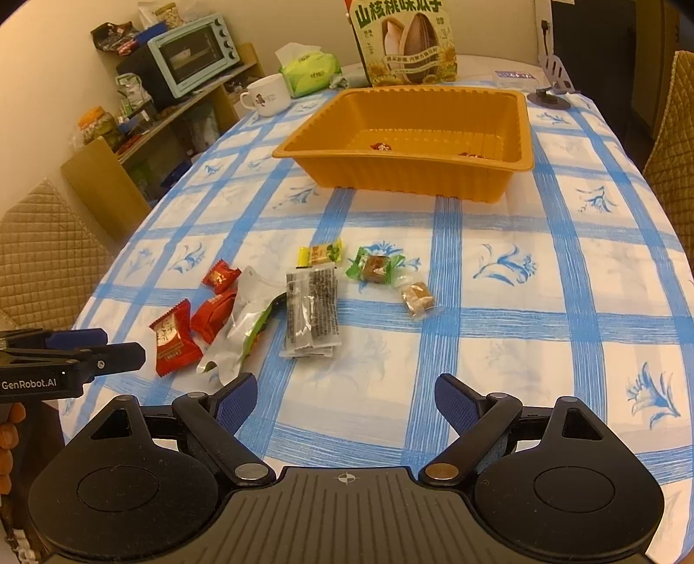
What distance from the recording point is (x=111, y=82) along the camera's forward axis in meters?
0.852

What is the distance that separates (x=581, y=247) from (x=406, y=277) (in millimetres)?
173

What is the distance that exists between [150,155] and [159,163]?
0.062m

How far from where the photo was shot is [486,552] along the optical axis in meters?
0.035

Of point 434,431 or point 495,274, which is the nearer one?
point 434,431

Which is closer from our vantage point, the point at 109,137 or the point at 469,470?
the point at 469,470

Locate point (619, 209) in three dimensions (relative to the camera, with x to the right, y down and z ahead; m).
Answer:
(0.303, -0.101, 0.254)

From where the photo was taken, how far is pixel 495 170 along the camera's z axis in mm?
253

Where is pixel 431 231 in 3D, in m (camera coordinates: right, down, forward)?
(0.081, -0.066, 0.297)

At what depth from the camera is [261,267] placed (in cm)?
32.3

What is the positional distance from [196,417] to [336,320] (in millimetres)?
175

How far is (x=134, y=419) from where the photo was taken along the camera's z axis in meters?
0.068

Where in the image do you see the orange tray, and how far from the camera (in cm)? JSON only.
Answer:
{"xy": [416, 143], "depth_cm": 40.0}

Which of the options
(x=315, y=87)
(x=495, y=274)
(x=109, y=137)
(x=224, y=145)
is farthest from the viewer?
(x=109, y=137)

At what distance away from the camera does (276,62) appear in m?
1.193

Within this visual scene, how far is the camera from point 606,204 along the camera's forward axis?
0.864ft

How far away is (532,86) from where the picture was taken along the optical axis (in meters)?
0.451

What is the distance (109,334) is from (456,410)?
0.413 metres
